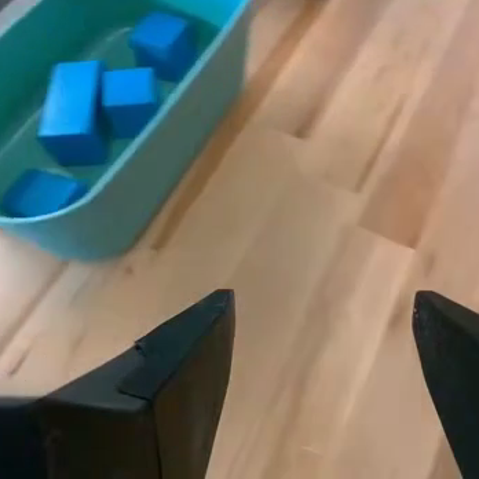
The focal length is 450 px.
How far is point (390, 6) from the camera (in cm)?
35.5
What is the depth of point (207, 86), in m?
0.24
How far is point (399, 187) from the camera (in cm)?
27.9
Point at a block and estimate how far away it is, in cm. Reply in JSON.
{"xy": [70, 134], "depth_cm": 25.5}
